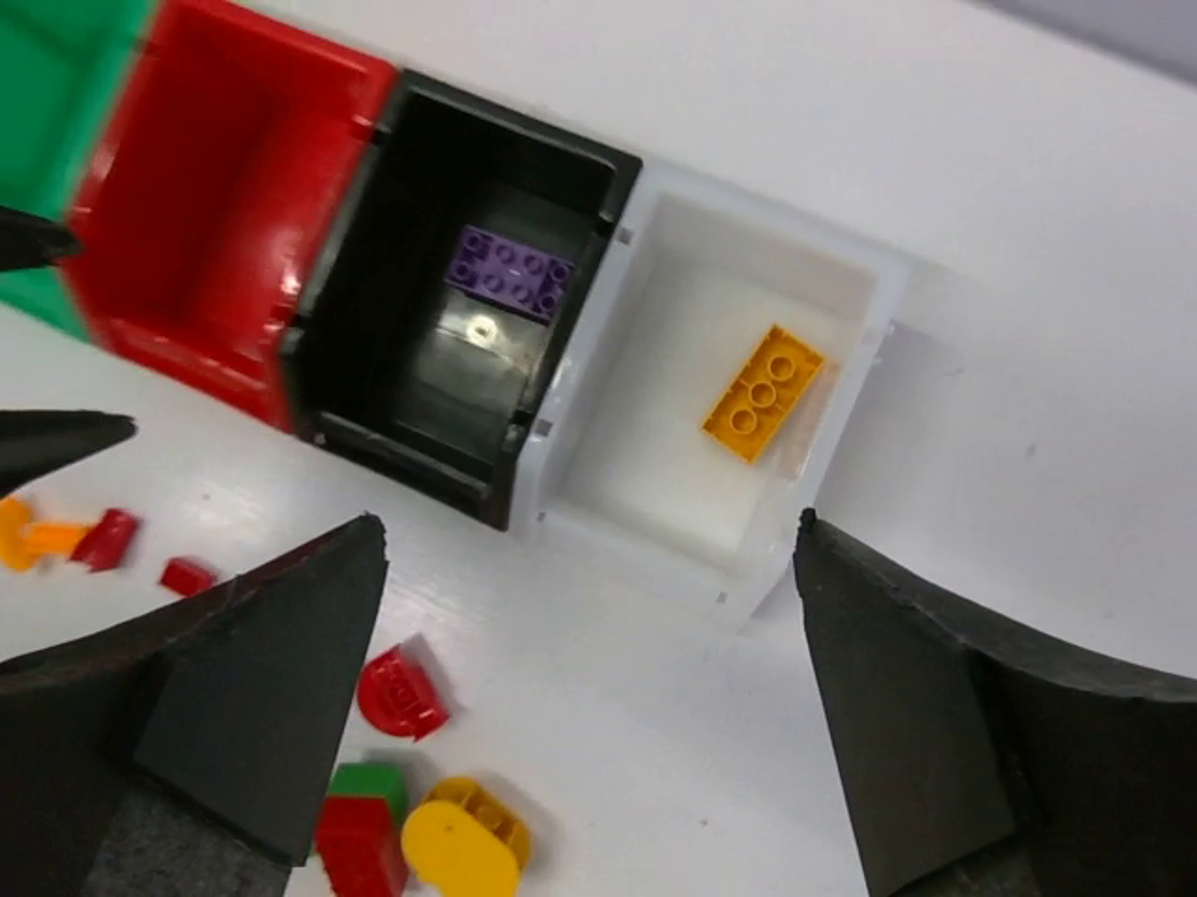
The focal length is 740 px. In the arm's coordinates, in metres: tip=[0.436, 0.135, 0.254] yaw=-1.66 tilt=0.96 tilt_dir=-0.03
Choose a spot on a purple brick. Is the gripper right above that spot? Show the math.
Purple brick: pixel (496, 270)
Spot straight below the gripper: (649, 516)
Gap right in the picture ≈ -0.077 m
Gap up in the picture ≈ 0.127 m
Picture right, in the arm's axes = (cos(yaw), sin(yaw)) = (cos(-1.66), sin(-1.66)) = (-0.089, -0.996)
Picture up, in the arm's axes = (-sin(yaw), cos(yaw)) = (0.996, -0.089)
Move = gap right × picture right + gap up × picture up = -0.077 × (-0.089, -0.996) + 0.127 × (0.996, -0.089) = (0.133, 0.065) m
Goal = tip + move = (0.436, 0.135) + (0.133, 0.065) = (0.569, 0.200) m
Length of the move = √(0.133² + 0.065²) = 0.148 m
Lined up (within 0.02 m)? 0.148 ≥ 0.02, so no
